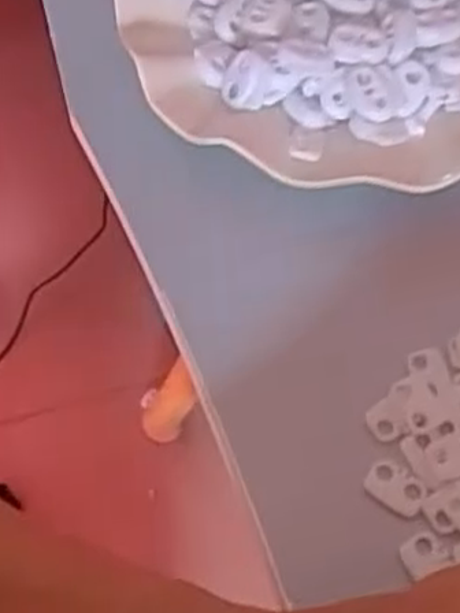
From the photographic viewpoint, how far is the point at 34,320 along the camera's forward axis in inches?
47.36

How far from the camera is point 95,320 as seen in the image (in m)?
1.179

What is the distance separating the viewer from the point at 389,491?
29.6 cm

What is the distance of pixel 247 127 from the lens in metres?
0.332

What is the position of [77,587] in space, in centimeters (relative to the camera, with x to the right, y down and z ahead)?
(-4.0, 7.3, 27.0)

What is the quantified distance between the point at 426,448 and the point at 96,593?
0.104m

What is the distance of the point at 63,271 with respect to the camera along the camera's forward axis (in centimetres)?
114.9

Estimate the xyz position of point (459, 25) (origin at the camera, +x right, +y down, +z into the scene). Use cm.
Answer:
(8.6, -10.5, 34.3)

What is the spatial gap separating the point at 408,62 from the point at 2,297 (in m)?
1.045

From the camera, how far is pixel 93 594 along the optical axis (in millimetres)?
266

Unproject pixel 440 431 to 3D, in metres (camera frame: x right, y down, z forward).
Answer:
(0.065, 0.038, 0.300)

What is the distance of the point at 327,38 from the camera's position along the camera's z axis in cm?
33.4

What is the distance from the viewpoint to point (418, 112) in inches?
13.21

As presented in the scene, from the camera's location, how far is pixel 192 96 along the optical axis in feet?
1.103
